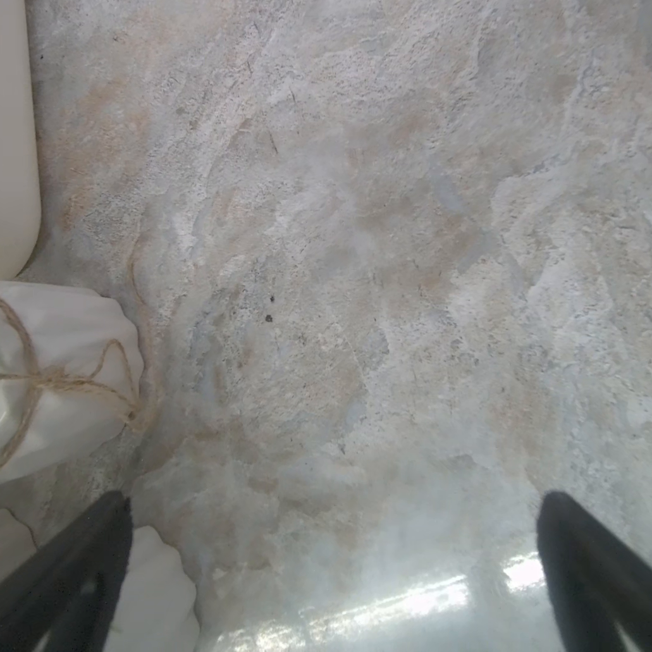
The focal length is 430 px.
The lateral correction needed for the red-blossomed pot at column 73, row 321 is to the left.
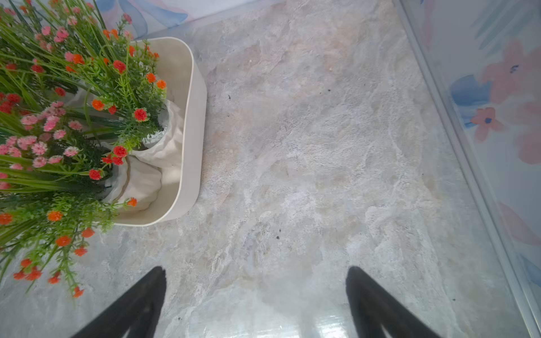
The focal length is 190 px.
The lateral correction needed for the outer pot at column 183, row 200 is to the left.
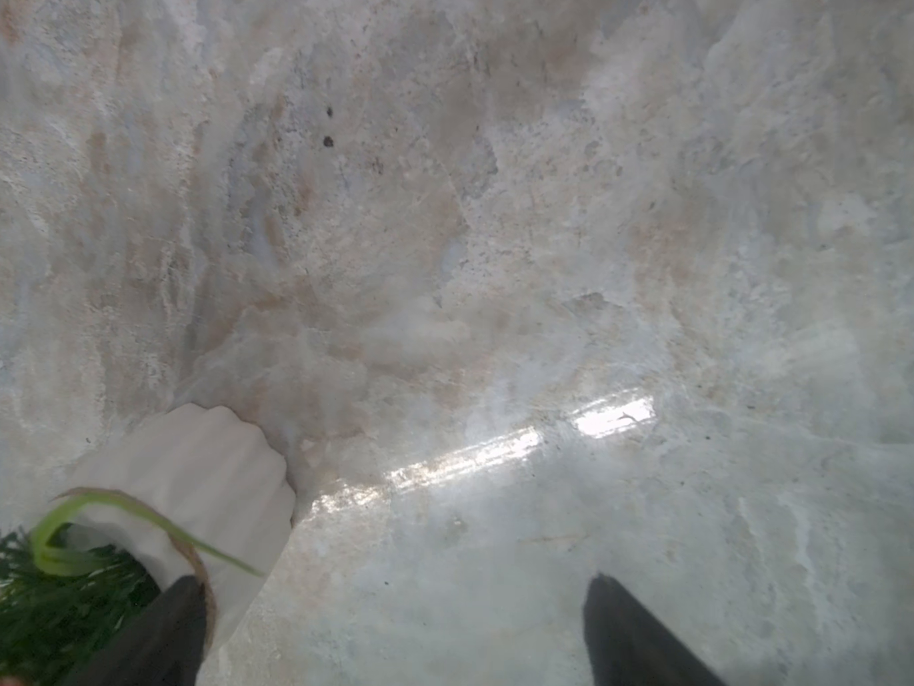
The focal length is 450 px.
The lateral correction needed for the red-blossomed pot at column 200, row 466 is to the left.
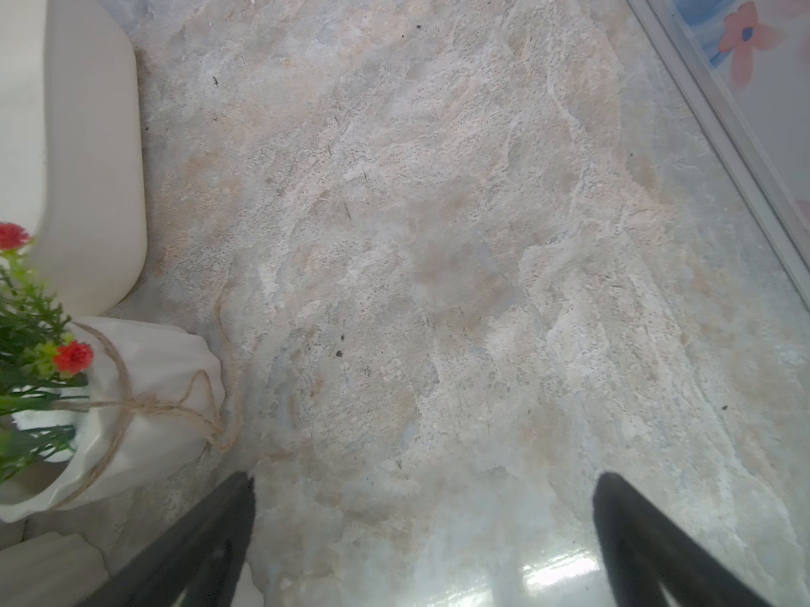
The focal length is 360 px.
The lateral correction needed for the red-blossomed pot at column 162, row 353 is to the left.
